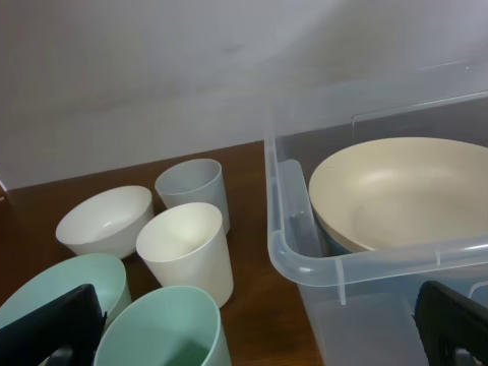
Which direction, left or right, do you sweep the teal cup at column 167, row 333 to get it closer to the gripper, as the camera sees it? right
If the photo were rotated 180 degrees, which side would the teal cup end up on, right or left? right
